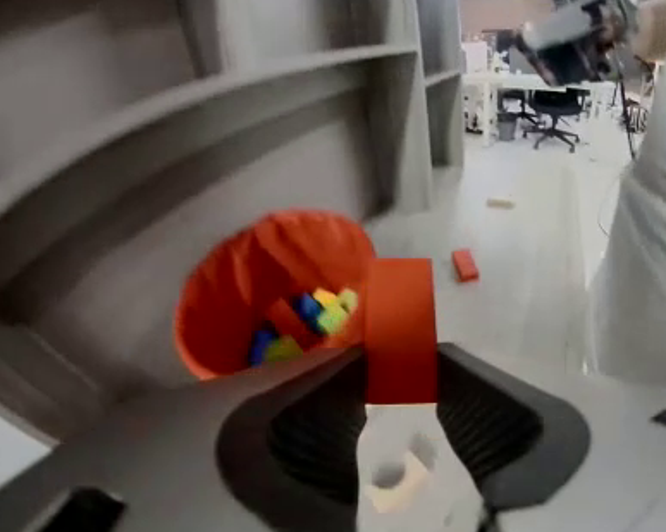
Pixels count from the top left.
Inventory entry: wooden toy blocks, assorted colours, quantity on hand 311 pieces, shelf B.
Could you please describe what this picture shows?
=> A gripper holds a red block in a room with pale shelving, near a reddish-orange bin with colourful blocks inside, with desks and an office chair in the background.
If I'm looking through this camera, how far away is point 339,181 (m)?
=> 0.487 metres
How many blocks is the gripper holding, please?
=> Just one block.
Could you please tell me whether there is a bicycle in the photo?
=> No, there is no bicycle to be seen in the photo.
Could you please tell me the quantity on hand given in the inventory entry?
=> The quantity on hand is 311 pieces.
